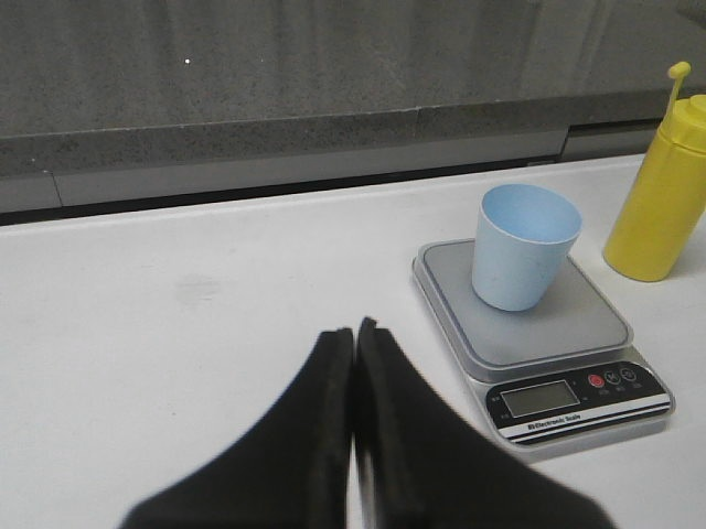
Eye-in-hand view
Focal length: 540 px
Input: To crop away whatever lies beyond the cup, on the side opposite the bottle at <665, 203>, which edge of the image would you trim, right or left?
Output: left
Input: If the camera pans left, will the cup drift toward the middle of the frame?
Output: no
